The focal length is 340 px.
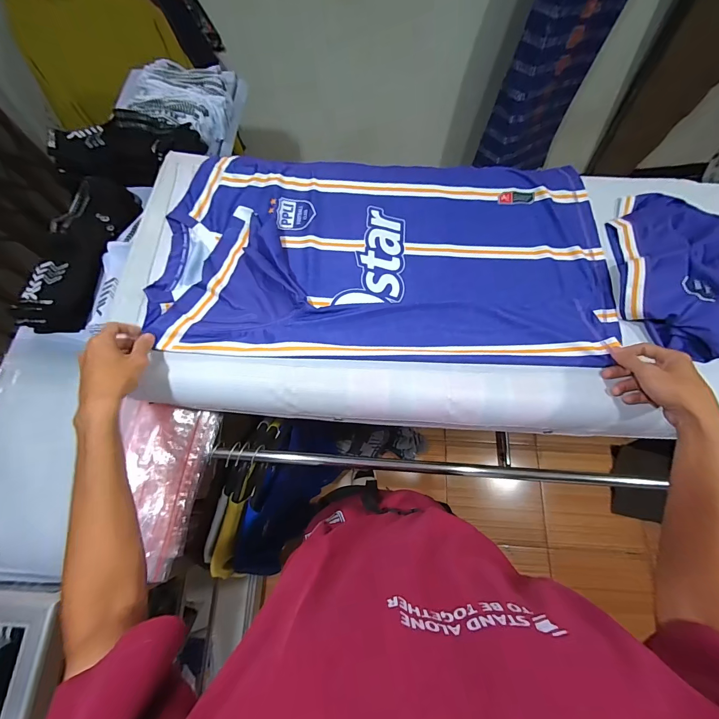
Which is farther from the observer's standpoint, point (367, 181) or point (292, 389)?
point (367, 181)

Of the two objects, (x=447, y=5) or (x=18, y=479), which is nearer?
(x=18, y=479)

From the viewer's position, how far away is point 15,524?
544 mm

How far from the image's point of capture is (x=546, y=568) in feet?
4.29

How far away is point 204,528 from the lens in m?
0.69

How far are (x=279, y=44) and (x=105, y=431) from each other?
5.188 feet

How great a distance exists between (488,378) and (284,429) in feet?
1.48

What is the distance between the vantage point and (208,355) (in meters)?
0.52

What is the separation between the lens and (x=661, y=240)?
53.7 centimetres

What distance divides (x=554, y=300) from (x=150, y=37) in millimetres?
1305

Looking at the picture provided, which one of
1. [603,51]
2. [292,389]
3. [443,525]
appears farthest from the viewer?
[603,51]

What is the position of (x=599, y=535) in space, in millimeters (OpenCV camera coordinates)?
(872, 642, 1229)

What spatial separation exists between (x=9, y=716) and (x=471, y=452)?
1370 millimetres

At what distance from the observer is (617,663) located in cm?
19.7

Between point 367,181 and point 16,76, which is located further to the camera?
point 16,76

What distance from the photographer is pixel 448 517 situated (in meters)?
0.44

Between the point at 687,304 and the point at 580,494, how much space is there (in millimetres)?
1129

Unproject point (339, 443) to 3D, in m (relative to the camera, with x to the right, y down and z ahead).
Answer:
(-0.071, 0.298, 1.199)

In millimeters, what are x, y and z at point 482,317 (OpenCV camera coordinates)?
(201, -69, 550)

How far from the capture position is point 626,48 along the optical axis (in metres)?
1.33

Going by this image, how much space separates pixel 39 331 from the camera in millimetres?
634

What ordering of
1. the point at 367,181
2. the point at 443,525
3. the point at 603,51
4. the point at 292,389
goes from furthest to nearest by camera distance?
the point at 603,51 > the point at 367,181 > the point at 292,389 > the point at 443,525
